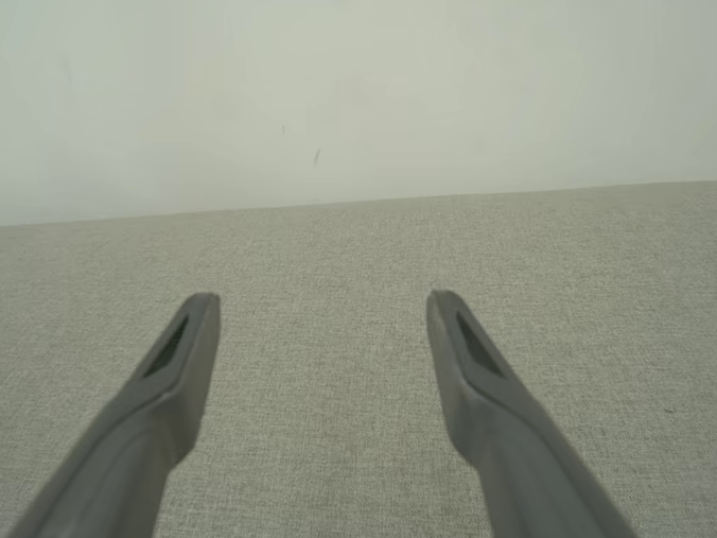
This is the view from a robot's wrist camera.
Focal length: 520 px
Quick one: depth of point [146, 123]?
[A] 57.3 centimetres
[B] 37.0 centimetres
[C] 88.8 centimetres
A
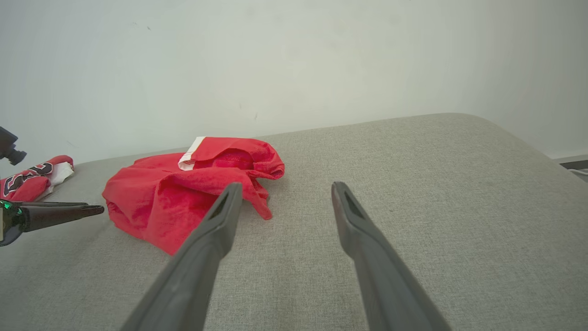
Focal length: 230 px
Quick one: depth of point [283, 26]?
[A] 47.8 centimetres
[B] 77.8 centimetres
A
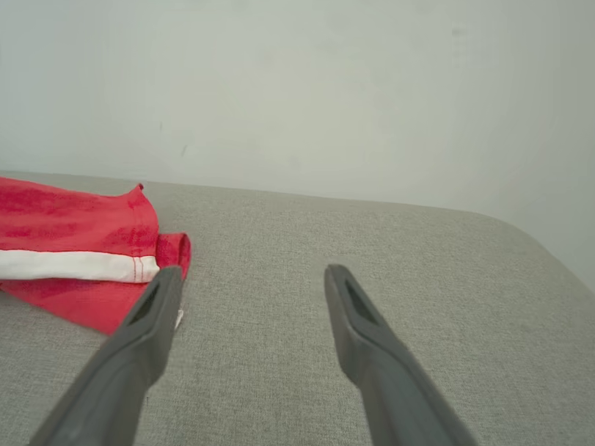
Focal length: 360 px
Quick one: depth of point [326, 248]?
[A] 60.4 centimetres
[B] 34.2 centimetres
B
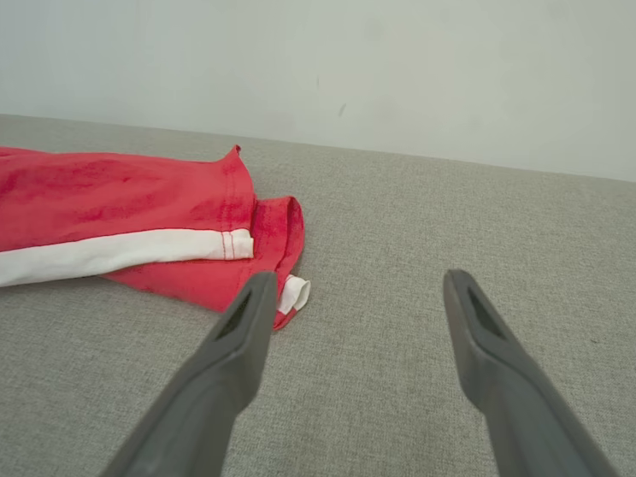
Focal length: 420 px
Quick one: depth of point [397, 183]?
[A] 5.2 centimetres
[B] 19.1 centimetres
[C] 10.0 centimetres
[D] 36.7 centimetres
D
